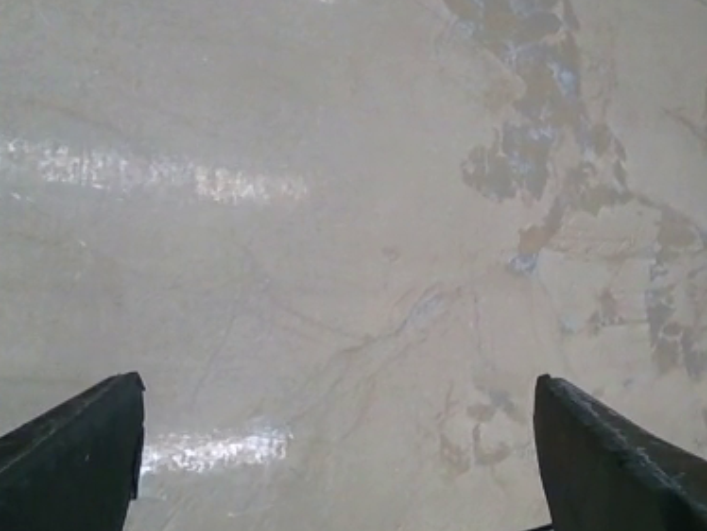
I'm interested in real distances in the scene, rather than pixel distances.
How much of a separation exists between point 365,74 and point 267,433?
15.5 centimetres

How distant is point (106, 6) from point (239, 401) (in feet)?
0.497

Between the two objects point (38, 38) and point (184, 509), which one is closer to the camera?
point (38, 38)

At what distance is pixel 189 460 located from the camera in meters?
0.278

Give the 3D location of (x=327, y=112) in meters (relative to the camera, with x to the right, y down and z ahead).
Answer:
(-0.010, -0.063, 0.306)

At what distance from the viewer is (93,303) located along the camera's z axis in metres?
0.256

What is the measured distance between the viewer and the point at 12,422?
9.59 inches

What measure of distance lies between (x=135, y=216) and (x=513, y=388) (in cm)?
21.0

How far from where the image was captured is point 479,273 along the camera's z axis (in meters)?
0.357

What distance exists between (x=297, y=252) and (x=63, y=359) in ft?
0.319

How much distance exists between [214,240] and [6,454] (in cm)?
18.4

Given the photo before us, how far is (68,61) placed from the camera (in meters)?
0.248

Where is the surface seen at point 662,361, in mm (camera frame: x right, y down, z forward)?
(190, 59, 446)

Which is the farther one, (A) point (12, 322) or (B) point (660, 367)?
(B) point (660, 367)

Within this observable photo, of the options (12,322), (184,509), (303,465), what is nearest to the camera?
(12,322)

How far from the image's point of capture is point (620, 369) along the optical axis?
1.388 ft

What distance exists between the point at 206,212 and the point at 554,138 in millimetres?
197

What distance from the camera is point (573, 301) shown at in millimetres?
397

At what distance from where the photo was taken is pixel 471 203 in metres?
0.352

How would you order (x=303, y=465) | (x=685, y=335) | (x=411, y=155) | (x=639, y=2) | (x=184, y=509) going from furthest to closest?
(x=685, y=335)
(x=639, y=2)
(x=411, y=155)
(x=303, y=465)
(x=184, y=509)

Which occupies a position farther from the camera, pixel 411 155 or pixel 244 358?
pixel 411 155

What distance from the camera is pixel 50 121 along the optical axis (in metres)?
0.246

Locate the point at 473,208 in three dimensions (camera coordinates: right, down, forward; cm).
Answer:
(5.8, -2.7, 35.3)
